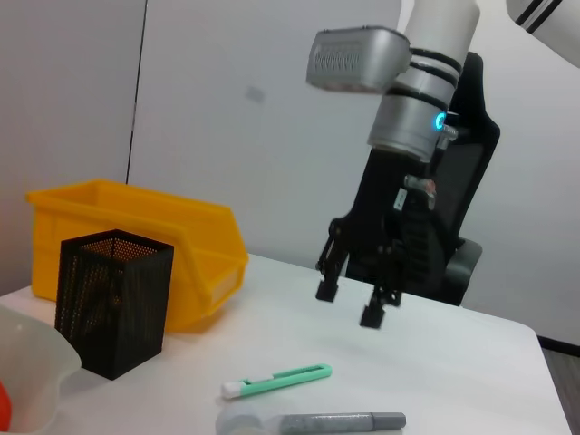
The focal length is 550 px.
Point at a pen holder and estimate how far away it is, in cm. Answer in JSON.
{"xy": [113, 272], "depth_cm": 46.1}
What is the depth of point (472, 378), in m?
0.598
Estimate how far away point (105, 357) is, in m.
0.479
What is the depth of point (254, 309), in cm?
68.2
